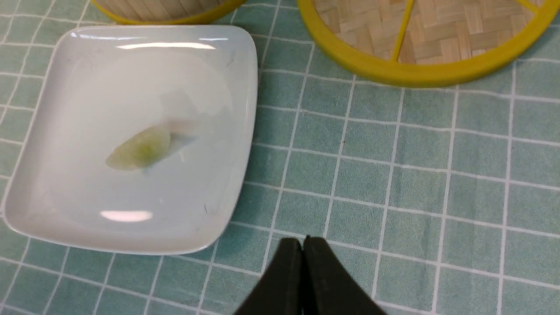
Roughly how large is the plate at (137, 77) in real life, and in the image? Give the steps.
Actual size ≈ 23.8 cm
Edge pixels: (114, 251), (149, 26)
Size in pixels = √((149 − 114)² + (251 − 26)²) = 228 px
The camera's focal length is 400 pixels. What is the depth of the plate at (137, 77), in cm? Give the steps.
Depth = focal length × actual size ÷ size in pixels = 400 × 23.8 ÷ 228 = 41.8 cm
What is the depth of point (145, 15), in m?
0.427
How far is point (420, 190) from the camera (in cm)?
34.3
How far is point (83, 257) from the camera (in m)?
0.382
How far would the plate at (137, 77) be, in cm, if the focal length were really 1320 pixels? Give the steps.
Depth = focal length × actual size ÷ size in pixels = 1320 × 23.8 ÷ 228 = 137.8 cm
